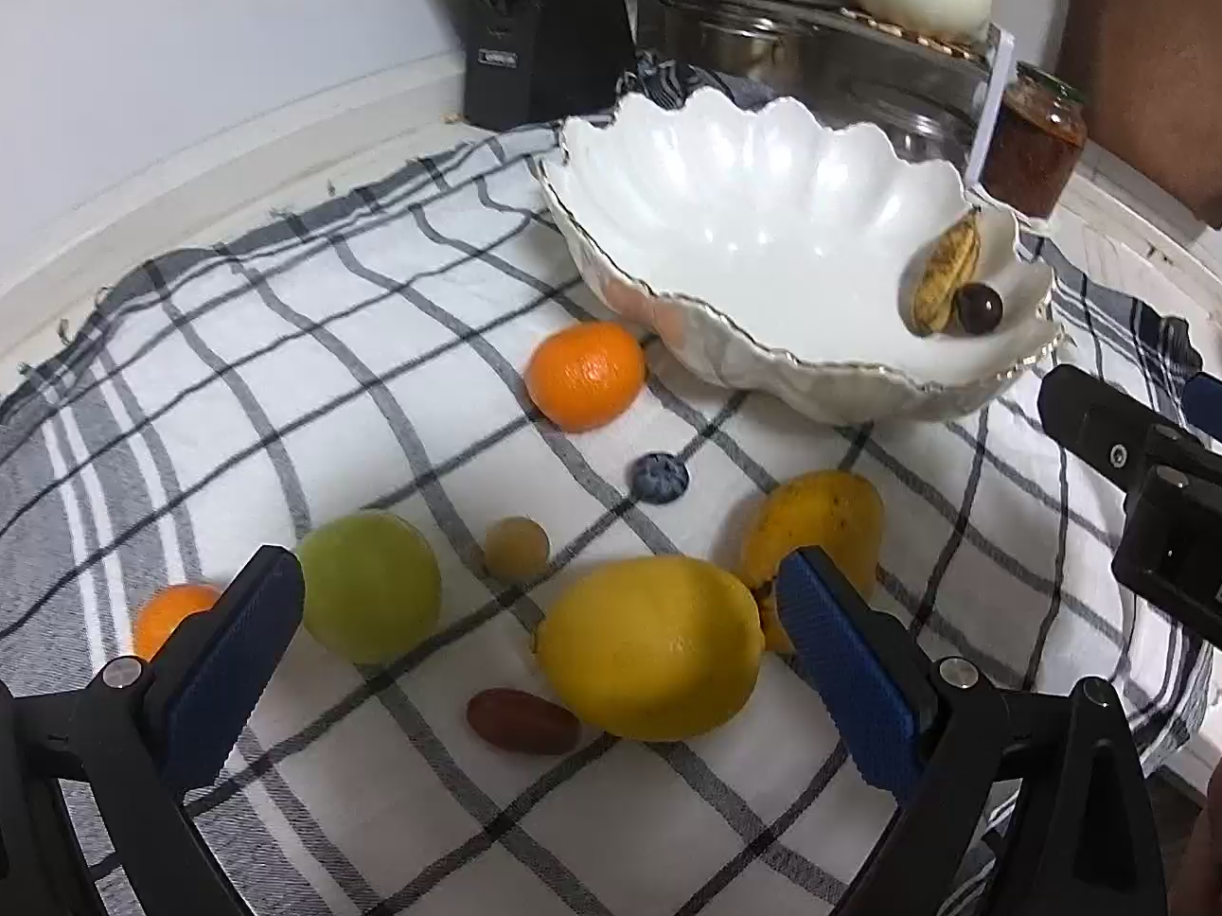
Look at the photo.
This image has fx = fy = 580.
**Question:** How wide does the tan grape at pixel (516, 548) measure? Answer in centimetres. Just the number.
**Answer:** 2.3

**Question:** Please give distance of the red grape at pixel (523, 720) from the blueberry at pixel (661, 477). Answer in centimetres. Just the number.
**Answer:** 10.2

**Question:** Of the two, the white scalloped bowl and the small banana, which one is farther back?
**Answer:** white scalloped bowl

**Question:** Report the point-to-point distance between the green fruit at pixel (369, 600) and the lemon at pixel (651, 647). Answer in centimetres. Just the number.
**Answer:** 7.9

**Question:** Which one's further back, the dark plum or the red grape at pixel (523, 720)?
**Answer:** dark plum

